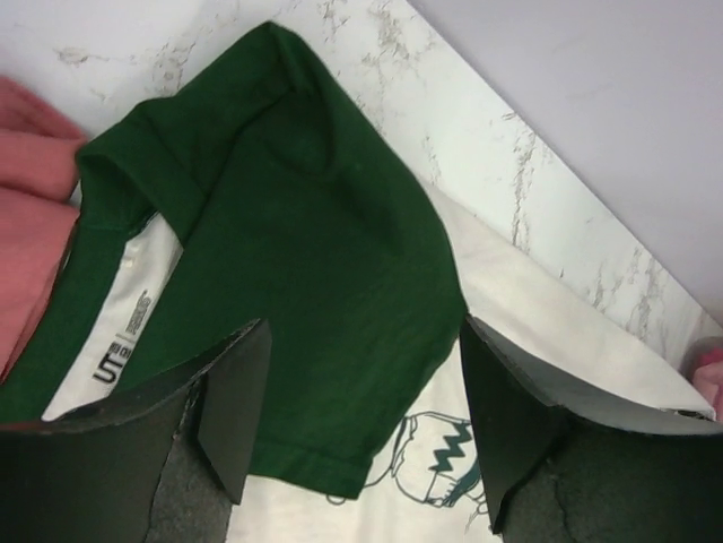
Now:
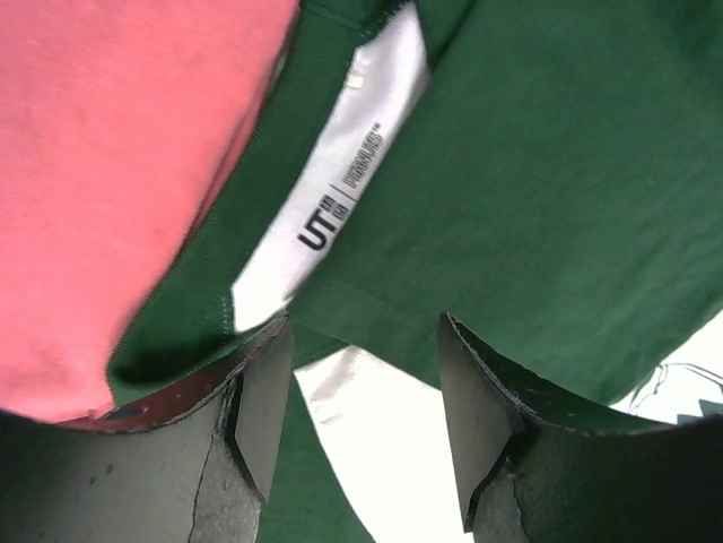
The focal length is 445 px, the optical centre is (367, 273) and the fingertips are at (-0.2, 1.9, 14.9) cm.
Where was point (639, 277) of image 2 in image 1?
[371, 358]
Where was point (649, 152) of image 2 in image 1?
[353, 276]
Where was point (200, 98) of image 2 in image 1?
out of view
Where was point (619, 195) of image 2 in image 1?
[340, 307]
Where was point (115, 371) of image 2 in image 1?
out of view
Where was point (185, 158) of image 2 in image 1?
out of view
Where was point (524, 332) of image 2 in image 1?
[293, 414]
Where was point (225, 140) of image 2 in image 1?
[21, 322]
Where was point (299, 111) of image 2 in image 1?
[83, 291]
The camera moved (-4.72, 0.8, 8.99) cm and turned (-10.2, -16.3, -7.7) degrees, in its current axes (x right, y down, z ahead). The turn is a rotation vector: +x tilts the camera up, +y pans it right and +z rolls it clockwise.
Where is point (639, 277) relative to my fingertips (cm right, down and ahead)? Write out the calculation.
In image 1: (371, 358)
Lens distortion: small
With the camera's turn undone = (371, 358) rotated by (10.2, 16.3, 7.7) degrees = (494, 288)
Disparity in x = 494 - 639 = -145 px
Pixels from centre = 494 - 367 = 127 px
Depth = (focal length × move right - pixels from centre × move ahead) / disparity = (445 × (-4.72) - 127 × 8.99) / (-145) = (-2100.4 - 1141.73) / (-145) = -3242.13 / (-145) = 22.4 cm
Right of the camera ≈ 13.9 cm
Down from the camera ≈ 0.2 cm
Offset = (right, down, depth) - fingertips = (13.9, 0.2, 22.4) - (-0.2, 1.9, 14.9) = (14.1, -1.7, 7.5) cm
Between the fingers? no
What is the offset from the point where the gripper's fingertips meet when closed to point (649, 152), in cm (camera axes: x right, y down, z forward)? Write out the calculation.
In image 1: (353, 276)
Lens distortion: small
With the camera's turn undone = (353, 276) rotated by (10.2, 16.3, 7.7) degrees = (488, 201)
Disparity in x = 488 - 649 = -161 px
Pixels from centre = 488 - 367 = 121 px
Depth = (focal length × move right - pixels from centre × move ahead) / disparity = (445 × (-4.72) - 121 × 8.99) / (-161) = (-2100.4 - 1087.79) / (-161) = -3188.19 / (-161) = 19.8 cm
Right of the camera ≈ 12.7 cm
Down from the camera ≈ -5.5 cm
Offset = (right, down, depth) - fingertips = (12.7, -5.5, 19.8) - (-0.2, 1.9, 14.9) = (12.9, -7.4, 4.9) cm
Between the fingers? no
